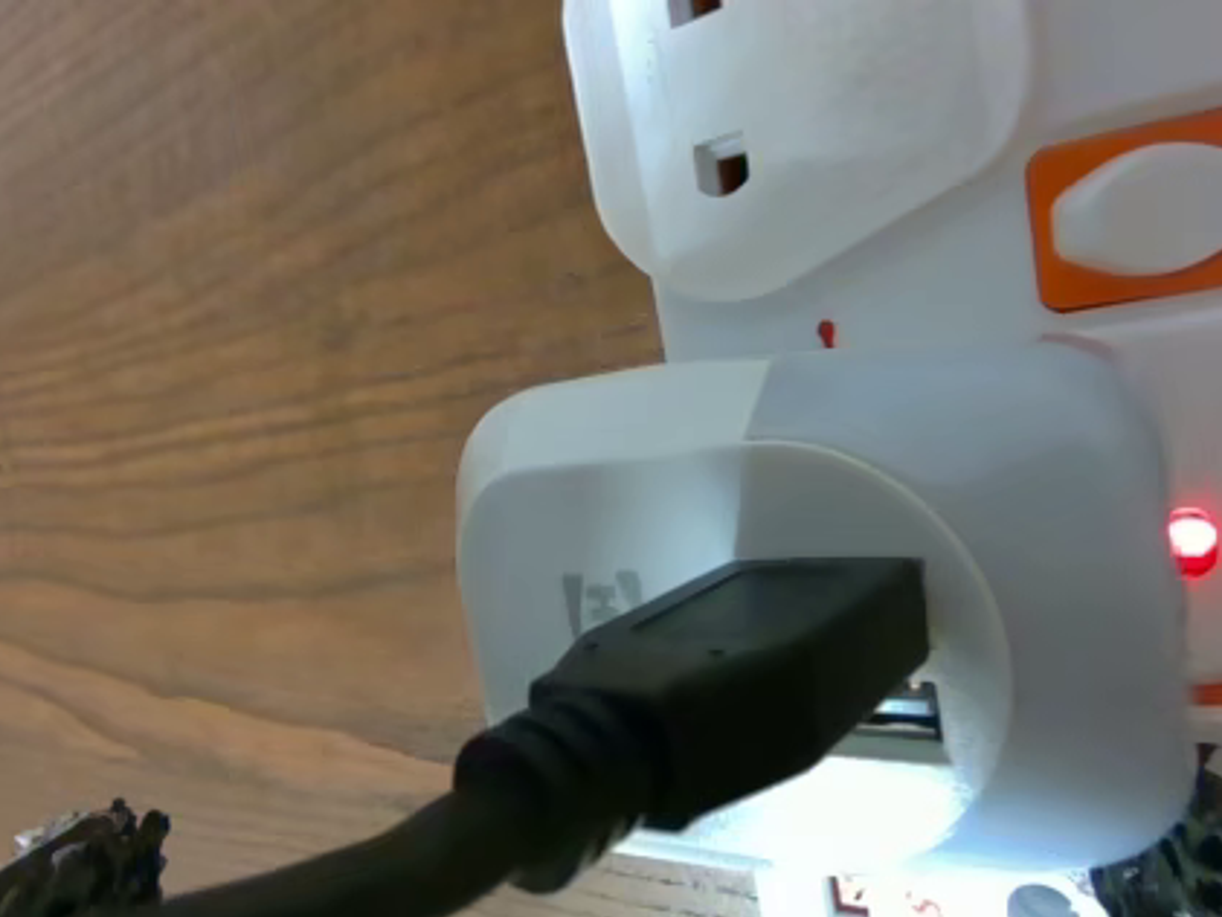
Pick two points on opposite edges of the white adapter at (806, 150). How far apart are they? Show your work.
True size ≈ 4.4 cm
Opposite edges: (587, 150), (999, 150)
Apparent size = 999 - 587 = 412 px
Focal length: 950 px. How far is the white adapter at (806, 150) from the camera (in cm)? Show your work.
Depth = focal length * true size / apparent size = 950 * 4.4 / 412 = 10.1 cm
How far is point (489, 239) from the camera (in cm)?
15.7
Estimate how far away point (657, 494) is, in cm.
8.0
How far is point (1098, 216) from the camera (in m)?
0.087
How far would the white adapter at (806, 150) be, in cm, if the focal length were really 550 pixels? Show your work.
Depth = focal length * true size / apparent size = 550 * 4.4 / 412 = 5.9 cm
